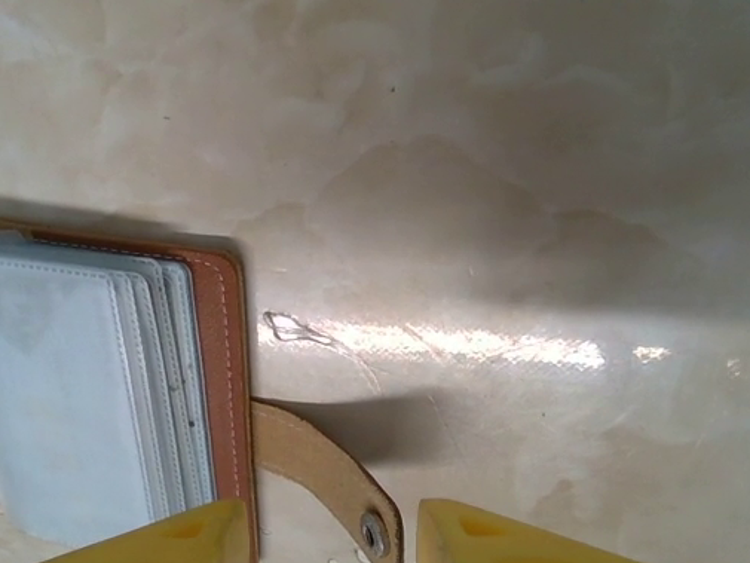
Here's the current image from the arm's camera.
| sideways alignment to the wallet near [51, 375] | left 0.07 m |
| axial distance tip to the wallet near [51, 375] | 0.06 m |
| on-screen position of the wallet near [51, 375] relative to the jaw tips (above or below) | above |
